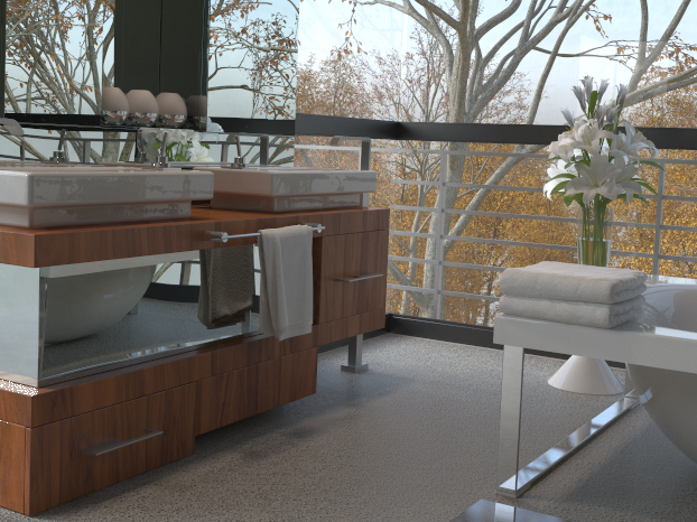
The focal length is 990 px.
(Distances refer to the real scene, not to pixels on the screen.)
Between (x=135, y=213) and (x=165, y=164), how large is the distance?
30cm

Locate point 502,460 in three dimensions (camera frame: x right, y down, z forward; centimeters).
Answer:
(43, 55, 281)

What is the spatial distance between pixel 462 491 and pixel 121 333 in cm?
105

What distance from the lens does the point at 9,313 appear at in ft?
8.35

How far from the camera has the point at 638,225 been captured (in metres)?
8.01

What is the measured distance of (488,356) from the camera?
15.3 ft

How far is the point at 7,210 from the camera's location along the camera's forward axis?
2551mm

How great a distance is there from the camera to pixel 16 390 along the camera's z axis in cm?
248

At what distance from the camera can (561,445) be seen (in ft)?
10.7

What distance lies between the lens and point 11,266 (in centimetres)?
253

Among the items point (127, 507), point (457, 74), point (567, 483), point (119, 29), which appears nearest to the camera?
point (127, 507)

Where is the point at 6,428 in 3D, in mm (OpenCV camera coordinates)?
(-864, 423, 2491)

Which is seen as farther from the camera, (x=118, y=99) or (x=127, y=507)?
(x=118, y=99)

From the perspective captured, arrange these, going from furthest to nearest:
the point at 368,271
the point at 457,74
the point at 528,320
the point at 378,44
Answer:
the point at 457,74 → the point at 378,44 → the point at 368,271 → the point at 528,320

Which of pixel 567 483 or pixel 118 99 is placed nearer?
pixel 567 483

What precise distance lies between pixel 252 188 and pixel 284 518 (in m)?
1.24

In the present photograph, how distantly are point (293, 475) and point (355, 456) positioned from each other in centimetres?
27

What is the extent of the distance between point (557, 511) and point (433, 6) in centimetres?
1420

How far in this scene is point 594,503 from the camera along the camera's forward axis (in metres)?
2.80

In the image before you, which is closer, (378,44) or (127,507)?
(127,507)

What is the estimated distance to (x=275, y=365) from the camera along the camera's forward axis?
337 centimetres

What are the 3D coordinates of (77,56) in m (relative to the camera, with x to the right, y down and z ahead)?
(-0.84, -0.64, 3.04)

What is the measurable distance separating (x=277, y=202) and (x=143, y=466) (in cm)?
107
